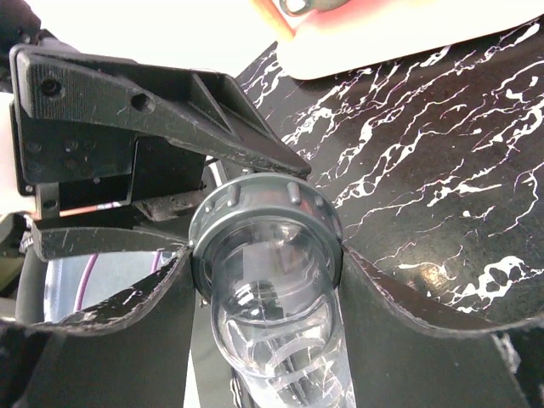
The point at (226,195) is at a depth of 12.9 centimetres.
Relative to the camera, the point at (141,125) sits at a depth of 14.4 centimetres.
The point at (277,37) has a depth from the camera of 53.5 centimetres.
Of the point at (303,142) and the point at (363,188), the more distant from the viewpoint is the point at (303,142).
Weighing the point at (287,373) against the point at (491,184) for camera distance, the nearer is the point at (287,373).
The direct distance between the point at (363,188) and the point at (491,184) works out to 12.6 centimetres.
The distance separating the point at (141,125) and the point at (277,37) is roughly 46.3 centimetres.
